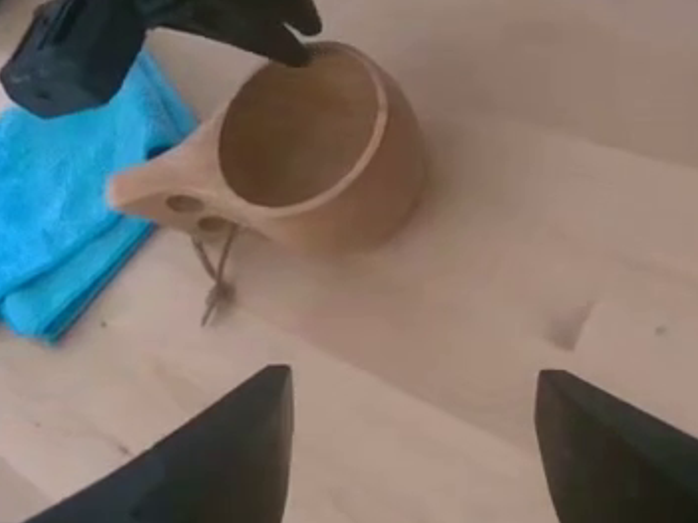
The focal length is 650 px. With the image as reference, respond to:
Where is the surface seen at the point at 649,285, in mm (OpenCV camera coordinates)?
(126, 10, 268)

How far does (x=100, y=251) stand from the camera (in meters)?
0.394

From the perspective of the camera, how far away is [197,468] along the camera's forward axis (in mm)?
69

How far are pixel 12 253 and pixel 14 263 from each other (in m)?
0.010

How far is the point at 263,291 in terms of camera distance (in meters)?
0.346

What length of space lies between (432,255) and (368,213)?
41 mm

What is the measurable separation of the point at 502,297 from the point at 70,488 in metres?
0.257

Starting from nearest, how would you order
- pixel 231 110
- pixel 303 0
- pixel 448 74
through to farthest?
pixel 303 0 < pixel 231 110 < pixel 448 74

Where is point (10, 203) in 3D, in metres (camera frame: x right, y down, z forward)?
(-0.227, -0.039, 0.441)

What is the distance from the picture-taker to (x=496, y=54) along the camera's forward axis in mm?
335

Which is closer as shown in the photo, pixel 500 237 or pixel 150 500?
pixel 150 500

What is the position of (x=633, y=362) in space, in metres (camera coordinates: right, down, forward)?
(0.117, 0.042, 0.260)

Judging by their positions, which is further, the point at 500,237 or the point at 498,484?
the point at 500,237

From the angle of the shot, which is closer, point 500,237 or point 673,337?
point 673,337

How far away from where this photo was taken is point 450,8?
0.356 meters

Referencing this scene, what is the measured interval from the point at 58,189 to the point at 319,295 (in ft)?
0.676

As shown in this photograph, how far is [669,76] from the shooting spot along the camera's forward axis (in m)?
0.293

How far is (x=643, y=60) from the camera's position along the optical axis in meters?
0.301

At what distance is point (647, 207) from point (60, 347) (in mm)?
335

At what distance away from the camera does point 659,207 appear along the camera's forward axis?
10.88 inches

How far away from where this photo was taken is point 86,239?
1.306ft

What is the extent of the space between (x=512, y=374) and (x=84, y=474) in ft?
0.786

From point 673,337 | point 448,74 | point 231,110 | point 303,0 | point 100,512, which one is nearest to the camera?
point 100,512
